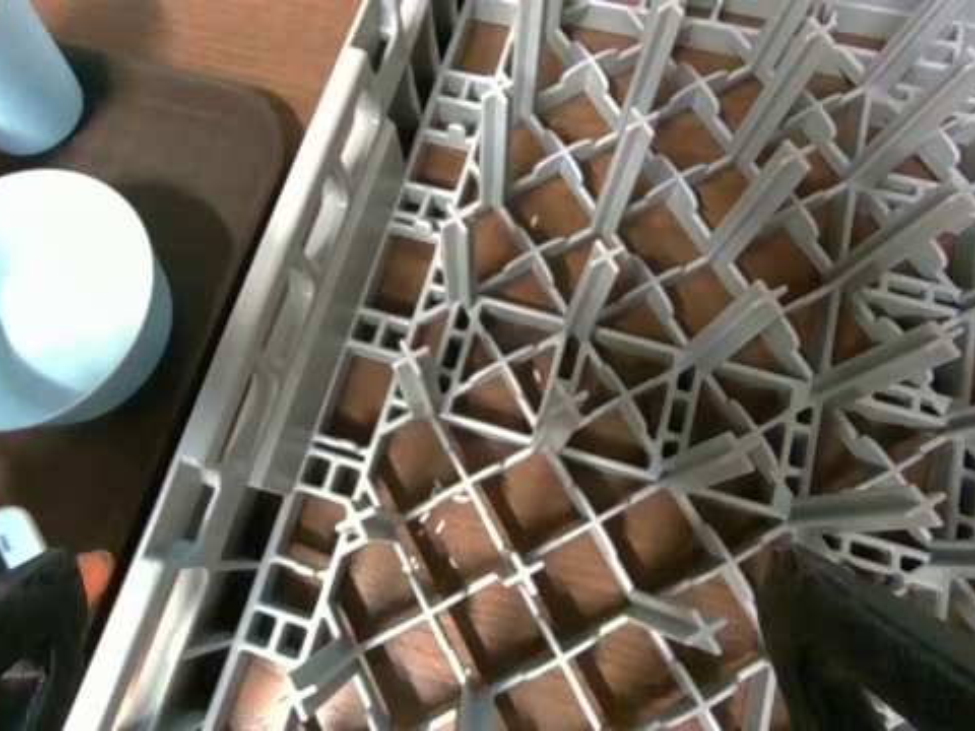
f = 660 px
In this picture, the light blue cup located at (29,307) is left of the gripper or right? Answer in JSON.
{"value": "left"}
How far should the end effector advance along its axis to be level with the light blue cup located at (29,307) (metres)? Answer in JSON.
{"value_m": 0.236}
